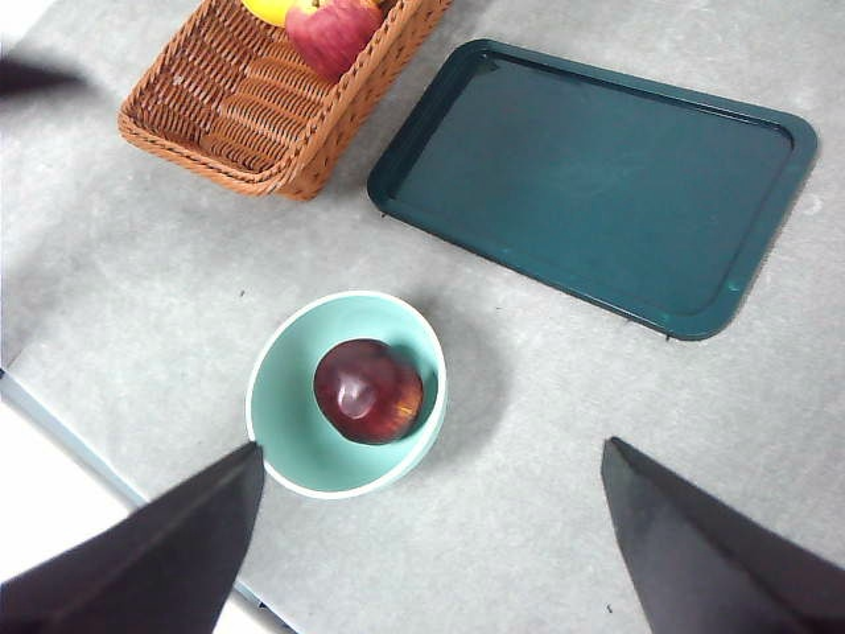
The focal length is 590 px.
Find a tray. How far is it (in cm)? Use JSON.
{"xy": [602, 185], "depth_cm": 39.7}
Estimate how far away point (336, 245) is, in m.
0.445
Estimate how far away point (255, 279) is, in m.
0.454
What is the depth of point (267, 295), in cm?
44.5
